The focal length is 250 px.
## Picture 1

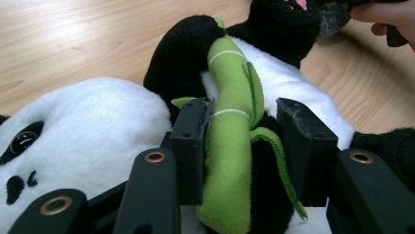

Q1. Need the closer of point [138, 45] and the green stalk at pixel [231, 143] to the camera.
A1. The green stalk at pixel [231, 143]

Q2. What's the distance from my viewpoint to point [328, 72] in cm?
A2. 30.1 cm

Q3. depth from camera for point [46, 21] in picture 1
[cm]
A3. 26.8 cm

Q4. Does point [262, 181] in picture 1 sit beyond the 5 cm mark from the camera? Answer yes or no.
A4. Yes

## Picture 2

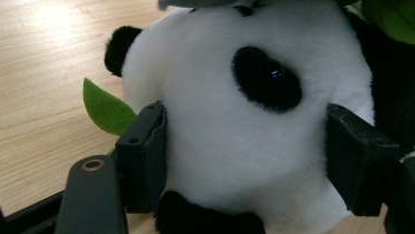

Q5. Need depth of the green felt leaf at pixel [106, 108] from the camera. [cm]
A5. 11.7 cm

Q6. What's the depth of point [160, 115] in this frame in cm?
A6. 8.9 cm

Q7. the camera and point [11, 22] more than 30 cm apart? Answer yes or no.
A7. No

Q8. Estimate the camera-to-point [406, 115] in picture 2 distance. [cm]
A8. 10.1 cm

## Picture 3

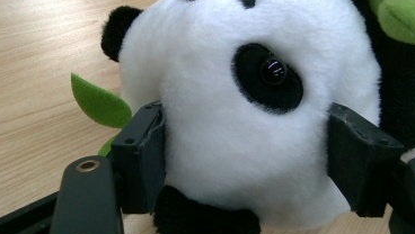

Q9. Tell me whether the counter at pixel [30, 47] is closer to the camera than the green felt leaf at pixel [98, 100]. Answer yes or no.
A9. No

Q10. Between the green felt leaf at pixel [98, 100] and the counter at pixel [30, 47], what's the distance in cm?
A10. 10.4 cm

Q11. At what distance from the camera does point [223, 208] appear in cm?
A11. 10.3 cm

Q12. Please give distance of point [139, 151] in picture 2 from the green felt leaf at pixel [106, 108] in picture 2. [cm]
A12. 5.8 cm

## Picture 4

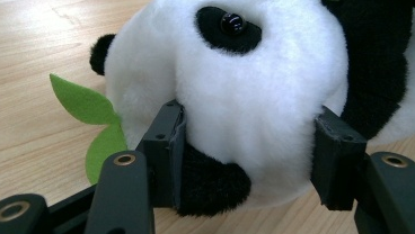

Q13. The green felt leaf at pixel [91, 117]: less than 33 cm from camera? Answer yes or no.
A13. Yes

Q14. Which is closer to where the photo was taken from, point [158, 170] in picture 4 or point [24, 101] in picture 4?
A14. Point [158, 170] in picture 4

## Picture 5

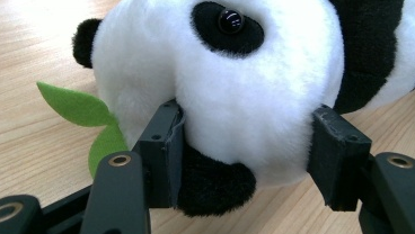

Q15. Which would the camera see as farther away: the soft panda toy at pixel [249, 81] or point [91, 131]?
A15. Point [91, 131]

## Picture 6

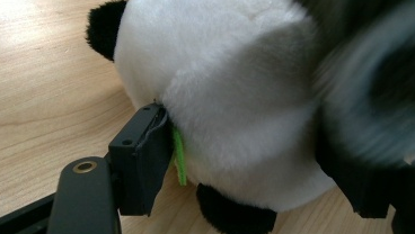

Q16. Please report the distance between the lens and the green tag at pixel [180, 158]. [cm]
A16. 9.7 cm

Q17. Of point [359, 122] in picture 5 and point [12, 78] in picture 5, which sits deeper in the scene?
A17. Point [359, 122] in picture 5

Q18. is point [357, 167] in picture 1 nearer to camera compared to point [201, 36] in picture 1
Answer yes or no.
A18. Yes

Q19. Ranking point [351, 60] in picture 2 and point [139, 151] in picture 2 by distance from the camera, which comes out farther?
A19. Point [351, 60] in picture 2

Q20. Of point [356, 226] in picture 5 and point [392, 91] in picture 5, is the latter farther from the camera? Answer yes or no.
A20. No

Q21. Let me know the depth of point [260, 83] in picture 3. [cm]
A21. 9.8 cm

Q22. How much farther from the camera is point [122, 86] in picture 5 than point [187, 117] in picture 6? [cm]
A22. 3.5 cm

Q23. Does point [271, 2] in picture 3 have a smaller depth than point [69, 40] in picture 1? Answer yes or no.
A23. Yes

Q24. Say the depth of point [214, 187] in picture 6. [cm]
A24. 11.3 cm

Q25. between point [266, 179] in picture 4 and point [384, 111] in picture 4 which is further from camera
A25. Point [384, 111] in picture 4

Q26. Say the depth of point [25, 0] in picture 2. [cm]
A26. 22.5 cm

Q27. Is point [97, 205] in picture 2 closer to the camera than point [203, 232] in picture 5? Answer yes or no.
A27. Yes

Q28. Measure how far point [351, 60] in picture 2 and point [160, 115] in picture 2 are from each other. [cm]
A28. 8.3 cm

